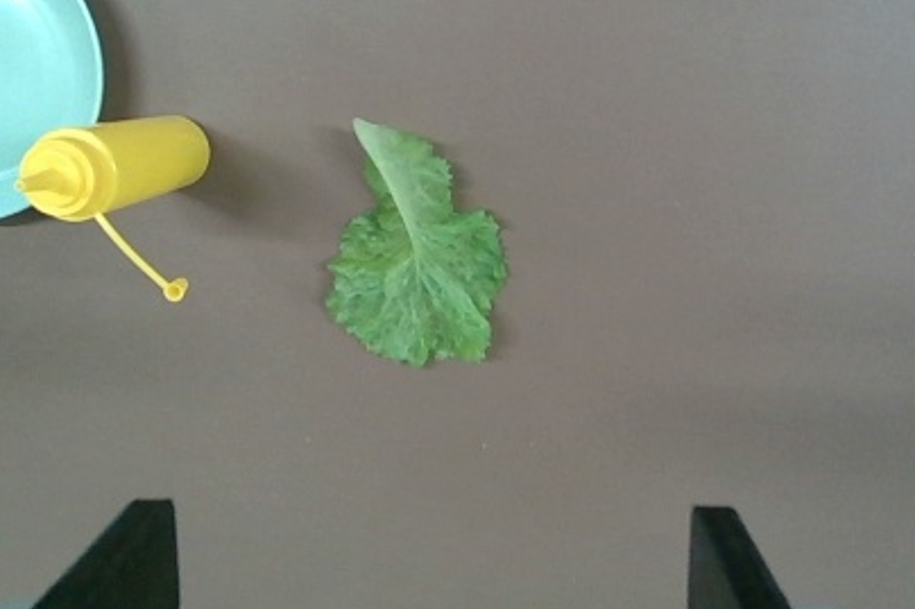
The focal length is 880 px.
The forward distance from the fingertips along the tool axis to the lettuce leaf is 395 millimeters.
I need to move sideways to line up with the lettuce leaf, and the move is 37 millimeters left.
